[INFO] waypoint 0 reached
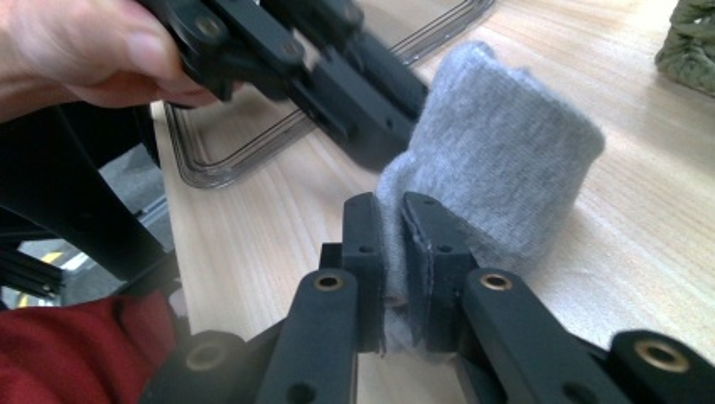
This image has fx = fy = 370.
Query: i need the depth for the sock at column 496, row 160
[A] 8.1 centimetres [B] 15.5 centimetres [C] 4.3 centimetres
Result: [A]
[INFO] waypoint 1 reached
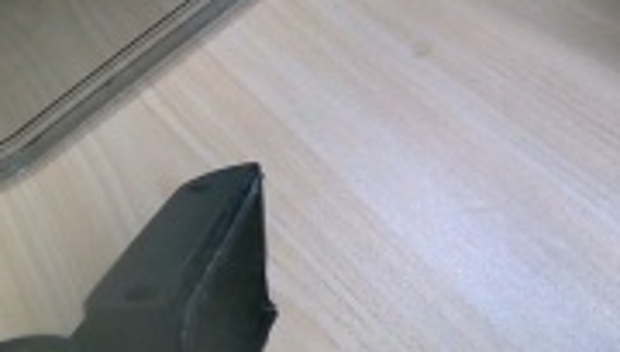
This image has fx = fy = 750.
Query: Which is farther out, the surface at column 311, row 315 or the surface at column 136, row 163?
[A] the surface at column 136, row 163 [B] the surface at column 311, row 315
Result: [A]
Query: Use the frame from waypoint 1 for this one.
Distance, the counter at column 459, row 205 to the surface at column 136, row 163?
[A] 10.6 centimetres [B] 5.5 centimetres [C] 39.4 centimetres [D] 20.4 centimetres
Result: [A]
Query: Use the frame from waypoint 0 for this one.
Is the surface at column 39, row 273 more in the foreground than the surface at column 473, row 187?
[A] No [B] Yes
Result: [A]
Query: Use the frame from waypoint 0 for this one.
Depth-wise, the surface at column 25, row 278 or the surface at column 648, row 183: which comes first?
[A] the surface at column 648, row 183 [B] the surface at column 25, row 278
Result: [A]
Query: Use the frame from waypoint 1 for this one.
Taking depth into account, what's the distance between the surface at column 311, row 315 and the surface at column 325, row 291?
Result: 0.6 centimetres
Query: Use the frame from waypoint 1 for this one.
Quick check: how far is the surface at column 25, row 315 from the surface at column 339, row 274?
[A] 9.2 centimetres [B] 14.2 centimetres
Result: [A]
